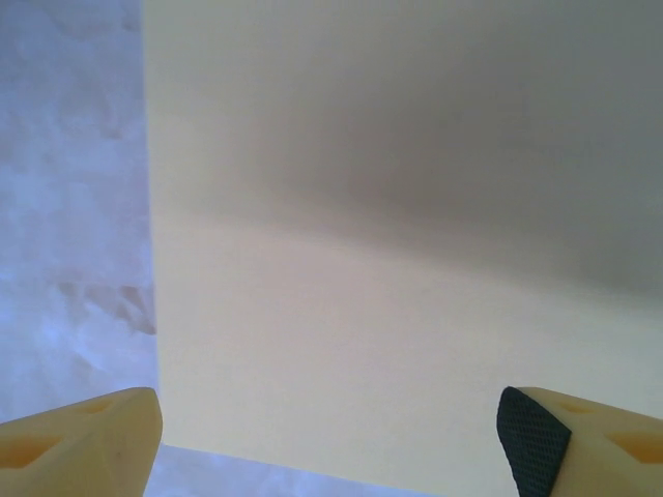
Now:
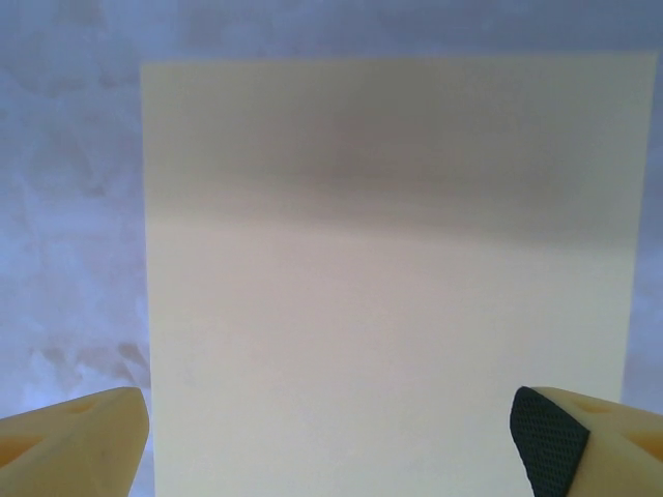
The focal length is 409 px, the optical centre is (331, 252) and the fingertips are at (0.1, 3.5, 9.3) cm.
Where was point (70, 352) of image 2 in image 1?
[81, 288]
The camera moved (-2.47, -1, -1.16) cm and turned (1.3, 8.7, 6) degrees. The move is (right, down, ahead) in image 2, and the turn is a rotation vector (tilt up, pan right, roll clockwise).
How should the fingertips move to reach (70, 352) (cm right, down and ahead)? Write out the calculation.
Same point in image 1: (81, 288)
Lens distortion: small
With the camera's turn undone = (81, 288) rotated by (-1.3, -8.7, -6) degrees = (-8, 335)
Disparity in x = -8 - 70 = -78 px
Pixels from centre = -8 - 331 = -339 px
Depth = (focal length * move right - pixels from centre * move ahead) / disparity = (409 * (-2.47) - (-339) * (-1.16)) / (-78) = (-1010.23 - 393.24) / (-78) = -1403.47 / (-78) = 18.0 cm
Right of the camera ≈ -11.7 cm
Down from the camera ≈ 4.4 cm
Offset = (right, down, depth) - fingertips = (-11.7, 4.4, 18.0) - (0.1, 3.5, 9.3) = (-11.8, 0.9, 8.7) cm
Between the fingers? no
